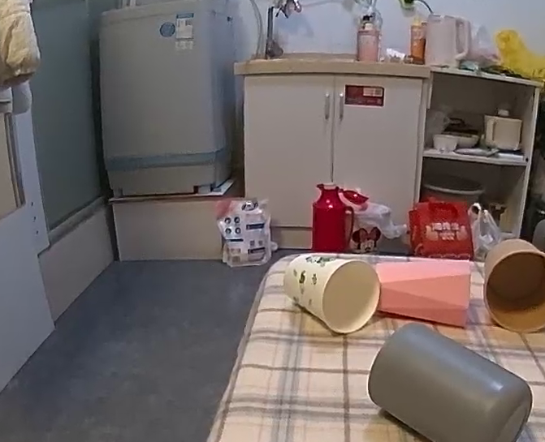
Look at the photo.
Point to the washing machine, then give the depth in metres. Don't guess: give "None" if it isn't shown. [166, 103], 1.91m
Give a pixel on a grey cup, and its distance along the optical axis in metres. Don't guess: give "None" if it isn't shown. [450, 395], 0.29m
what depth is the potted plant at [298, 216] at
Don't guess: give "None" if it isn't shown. None
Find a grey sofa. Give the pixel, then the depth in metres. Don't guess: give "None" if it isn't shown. None
What is the depth value of the cream cup at [332, 291]? Don't guess: give "None" if it isn't shown. 0.46m
